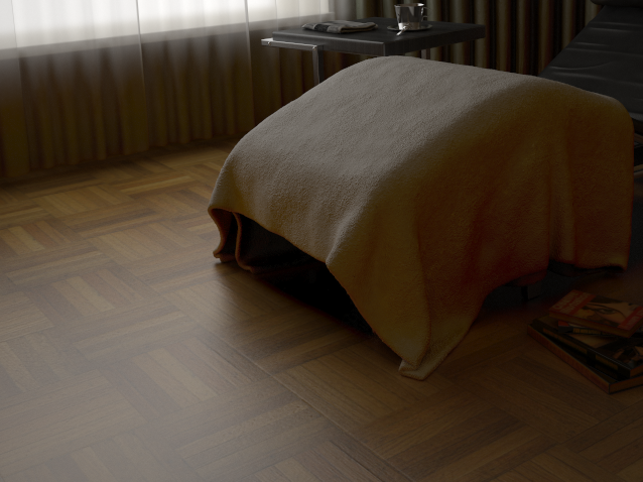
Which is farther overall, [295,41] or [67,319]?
[295,41]

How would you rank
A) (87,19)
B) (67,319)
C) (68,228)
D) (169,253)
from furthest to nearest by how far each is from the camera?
(87,19)
(68,228)
(169,253)
(67,319)

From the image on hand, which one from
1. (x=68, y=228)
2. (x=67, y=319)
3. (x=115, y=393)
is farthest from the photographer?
(x=68, y=228)

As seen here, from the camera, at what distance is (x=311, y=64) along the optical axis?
3.79 meters

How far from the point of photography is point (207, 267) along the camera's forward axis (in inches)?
93.9

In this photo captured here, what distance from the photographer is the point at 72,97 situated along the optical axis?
3223 mm

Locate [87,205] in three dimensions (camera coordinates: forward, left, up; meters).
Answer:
(2.95, 0.76, 0.12)

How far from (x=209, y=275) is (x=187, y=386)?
1.85 ft

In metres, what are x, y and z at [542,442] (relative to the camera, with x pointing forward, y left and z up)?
(1.56, -0.38, -0.34)

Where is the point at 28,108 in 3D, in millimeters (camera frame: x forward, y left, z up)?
(3195, 1045, 475)

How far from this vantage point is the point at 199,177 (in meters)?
3.19

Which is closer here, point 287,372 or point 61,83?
point 287,372

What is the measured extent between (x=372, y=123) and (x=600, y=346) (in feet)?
2.23

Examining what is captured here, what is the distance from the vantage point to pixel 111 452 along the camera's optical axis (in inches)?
63.4

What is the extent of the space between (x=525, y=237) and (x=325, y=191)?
474 mm

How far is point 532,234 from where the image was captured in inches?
78.7

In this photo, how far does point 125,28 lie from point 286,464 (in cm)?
217

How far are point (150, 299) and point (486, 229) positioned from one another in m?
0.83

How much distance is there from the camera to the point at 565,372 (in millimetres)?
1772

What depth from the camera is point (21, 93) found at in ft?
10.3

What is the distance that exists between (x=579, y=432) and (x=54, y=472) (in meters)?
0.89

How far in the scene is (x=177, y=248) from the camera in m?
2.53

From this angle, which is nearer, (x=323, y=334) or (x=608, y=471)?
(x=608, y=471)
